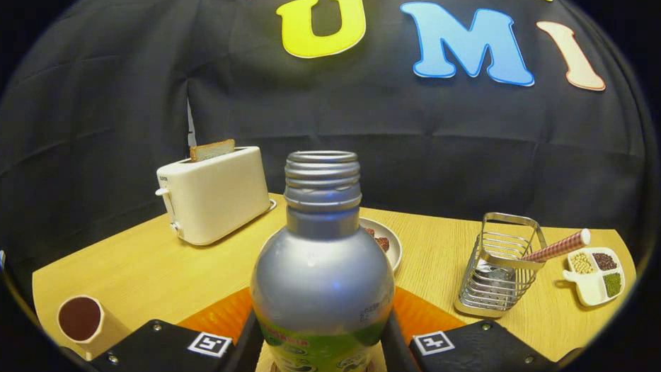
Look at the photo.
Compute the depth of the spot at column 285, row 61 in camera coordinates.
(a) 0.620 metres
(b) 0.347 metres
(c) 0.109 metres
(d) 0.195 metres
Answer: (a)
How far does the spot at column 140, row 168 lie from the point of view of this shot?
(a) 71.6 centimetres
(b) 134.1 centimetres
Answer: (a)
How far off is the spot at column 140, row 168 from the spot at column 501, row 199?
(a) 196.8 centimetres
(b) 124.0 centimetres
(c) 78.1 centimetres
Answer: (b)
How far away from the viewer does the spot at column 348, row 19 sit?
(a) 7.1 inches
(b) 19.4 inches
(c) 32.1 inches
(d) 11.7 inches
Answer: (b)
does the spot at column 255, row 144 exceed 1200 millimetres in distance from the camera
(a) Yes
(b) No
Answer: (b)
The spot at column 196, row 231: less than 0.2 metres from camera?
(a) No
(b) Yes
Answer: (a)
